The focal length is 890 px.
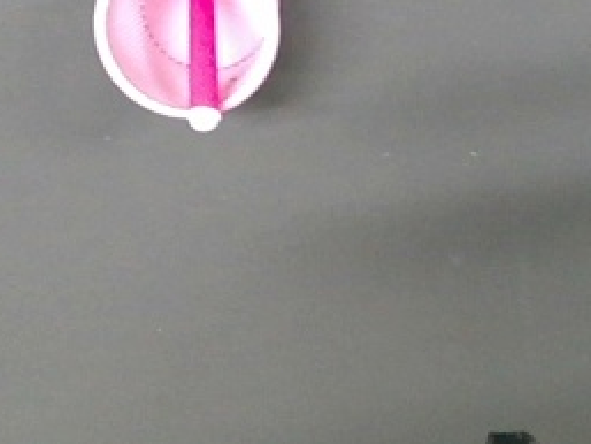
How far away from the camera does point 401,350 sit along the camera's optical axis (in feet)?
1.962

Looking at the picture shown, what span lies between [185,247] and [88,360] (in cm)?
10.7

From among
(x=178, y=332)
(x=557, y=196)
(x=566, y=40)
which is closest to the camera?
(x=566, y=40)

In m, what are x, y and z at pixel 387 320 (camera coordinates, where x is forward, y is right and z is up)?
(0.591, 0.060, -0.064)

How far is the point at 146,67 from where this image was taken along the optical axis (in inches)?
18.85

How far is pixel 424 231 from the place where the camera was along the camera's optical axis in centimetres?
56.8

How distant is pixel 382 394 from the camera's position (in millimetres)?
610

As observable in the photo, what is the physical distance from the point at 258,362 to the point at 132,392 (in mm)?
90

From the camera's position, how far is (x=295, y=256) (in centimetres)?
57.6

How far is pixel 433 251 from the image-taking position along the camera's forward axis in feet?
1.879

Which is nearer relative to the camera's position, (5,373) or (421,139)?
(421,139)

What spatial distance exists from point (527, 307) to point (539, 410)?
7.8cm

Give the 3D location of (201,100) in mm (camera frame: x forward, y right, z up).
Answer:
(431, -46, 60)

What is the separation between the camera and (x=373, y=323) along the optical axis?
23.29 inches

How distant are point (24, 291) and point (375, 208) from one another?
0.237 meters

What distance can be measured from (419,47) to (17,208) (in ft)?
0.894

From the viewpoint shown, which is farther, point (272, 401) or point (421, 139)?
point (272, 401)

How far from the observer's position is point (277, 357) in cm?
60.2

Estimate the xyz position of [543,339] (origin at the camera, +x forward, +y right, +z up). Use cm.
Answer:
(59.3, 16.3, -7.6)

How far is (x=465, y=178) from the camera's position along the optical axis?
555mm

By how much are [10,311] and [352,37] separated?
0.946ft

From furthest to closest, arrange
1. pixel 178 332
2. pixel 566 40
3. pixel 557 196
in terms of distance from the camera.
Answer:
pixel 178 332
pixel 557 196
pixel 566 40

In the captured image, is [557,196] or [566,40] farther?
[557,196]
